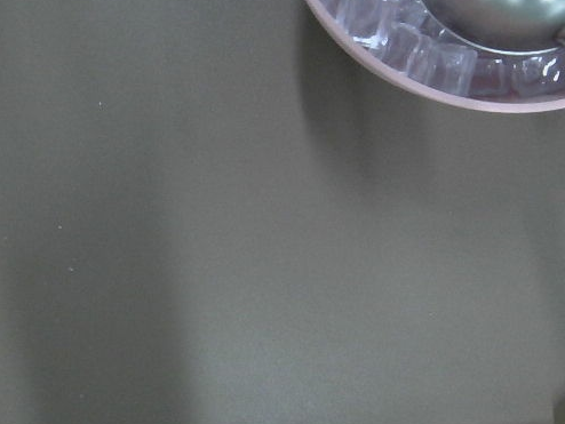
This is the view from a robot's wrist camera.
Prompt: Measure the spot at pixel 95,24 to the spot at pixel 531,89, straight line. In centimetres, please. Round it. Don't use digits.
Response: Twenty-three centimetres

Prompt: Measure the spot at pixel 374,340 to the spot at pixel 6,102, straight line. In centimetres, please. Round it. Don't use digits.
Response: Twenty-five centimetres

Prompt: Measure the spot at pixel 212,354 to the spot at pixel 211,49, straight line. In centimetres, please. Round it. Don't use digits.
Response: Eighteen centimetres

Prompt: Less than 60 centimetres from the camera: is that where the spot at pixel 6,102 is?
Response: Yes

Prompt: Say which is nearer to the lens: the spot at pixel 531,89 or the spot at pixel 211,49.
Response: The spot at pixel 531,89

